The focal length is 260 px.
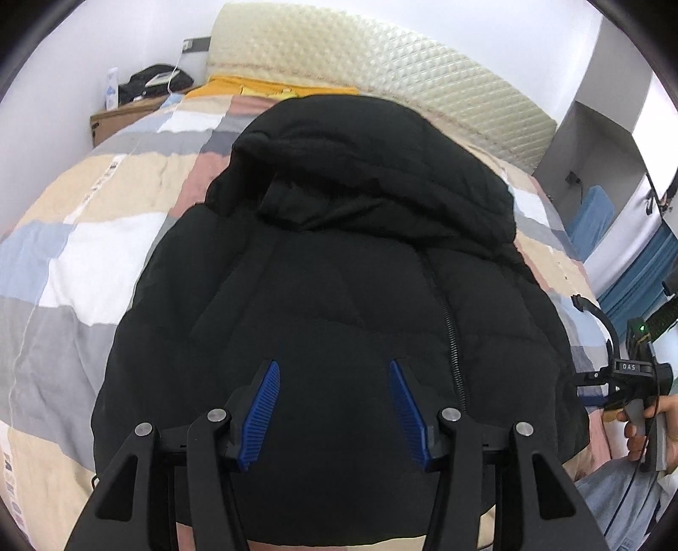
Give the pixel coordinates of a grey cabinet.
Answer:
(593, 140)

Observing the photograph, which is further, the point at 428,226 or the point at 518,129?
the point at 518,129

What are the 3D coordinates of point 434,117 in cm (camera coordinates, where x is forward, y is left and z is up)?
(91.6, -44.5, 81.4)

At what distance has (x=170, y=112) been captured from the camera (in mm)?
533

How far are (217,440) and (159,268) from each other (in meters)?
0.153

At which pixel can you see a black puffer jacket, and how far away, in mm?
(339,296), 218 mm

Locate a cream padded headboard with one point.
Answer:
(381,59)

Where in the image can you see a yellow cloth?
(263,86)

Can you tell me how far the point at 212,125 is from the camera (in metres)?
0.522

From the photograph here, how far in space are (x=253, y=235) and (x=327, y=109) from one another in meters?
0.175

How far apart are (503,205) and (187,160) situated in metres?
0.556

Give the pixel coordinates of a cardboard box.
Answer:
(114,118)

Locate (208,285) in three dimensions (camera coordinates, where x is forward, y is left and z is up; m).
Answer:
(0.182, 0.098, 0.008)

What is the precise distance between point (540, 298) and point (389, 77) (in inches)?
41.05

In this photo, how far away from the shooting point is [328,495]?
0.119 m

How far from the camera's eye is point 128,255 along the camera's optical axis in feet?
0.756

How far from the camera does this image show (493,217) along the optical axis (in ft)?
1.004

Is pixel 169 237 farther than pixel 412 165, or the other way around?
pixel 412 165

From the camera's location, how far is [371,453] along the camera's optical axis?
0.142 metres

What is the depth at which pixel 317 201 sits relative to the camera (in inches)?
10.75

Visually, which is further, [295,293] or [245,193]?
[245,193]

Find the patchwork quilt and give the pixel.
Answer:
(85, 254)

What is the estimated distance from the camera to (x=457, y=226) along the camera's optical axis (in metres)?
0.301
